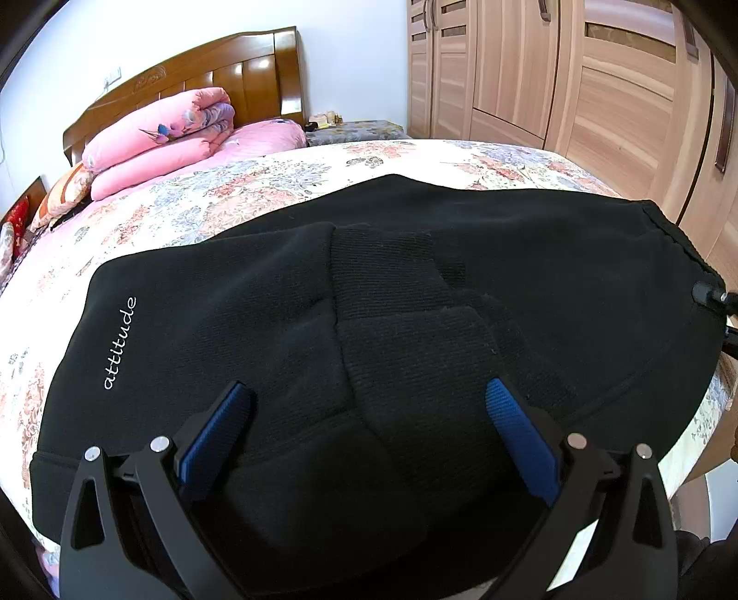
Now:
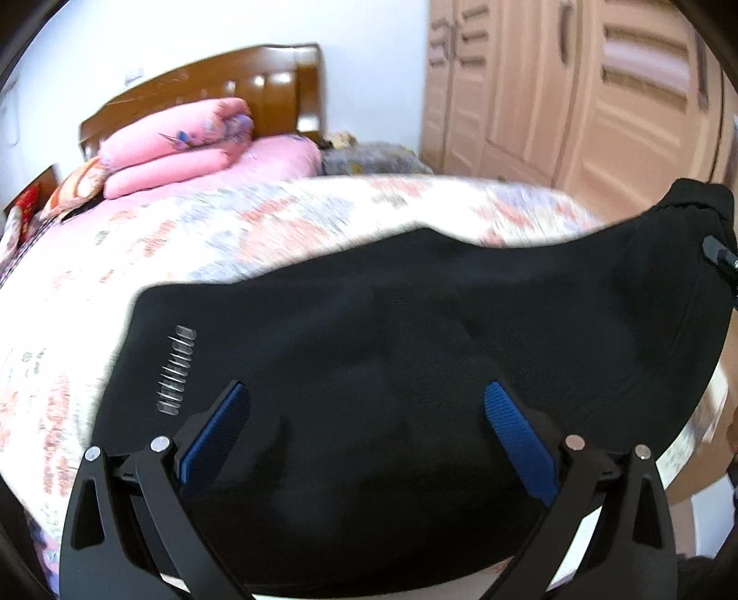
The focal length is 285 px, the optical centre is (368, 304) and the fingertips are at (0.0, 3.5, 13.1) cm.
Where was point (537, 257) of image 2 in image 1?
[527, 202]
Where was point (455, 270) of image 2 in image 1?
[431, 216]
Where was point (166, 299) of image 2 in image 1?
[120, 272]
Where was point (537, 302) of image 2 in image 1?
[530, 247]
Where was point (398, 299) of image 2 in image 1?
[357, 245]
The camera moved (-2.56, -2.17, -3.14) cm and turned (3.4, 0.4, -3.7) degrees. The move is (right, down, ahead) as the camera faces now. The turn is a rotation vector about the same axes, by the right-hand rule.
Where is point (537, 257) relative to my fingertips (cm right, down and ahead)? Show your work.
Same point in image 1: (527, 202)
Lens distortion: too large to triangulate
Depth ≈ 26.0 cm
Right of the camera ≈ 17.7 cm
Down from the camera ≈ -4.9 cm
Offset = (right, down, depth) - fingertips = (17.7, -4.9, 26.0) - (0.0, 3.5, 13.1) = (17.7, -8.4, 12.9) cm
Between the fingers? no
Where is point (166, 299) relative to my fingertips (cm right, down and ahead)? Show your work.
Same point in image 1: (120, 272)
Lens distortion: too large to triangulate
Depth ≈ 17.7 cm
Right of the camera ≈ -15.4 cm
Down from the camera ≈ -0.3 cm
Offset = (right, down, depth) - fingertips = (-15.4, -0.3, 17.7) - (0.0, 3.5, 13.1) = (-15.4, -3.8, 4.6) cm
Between the fingers? no
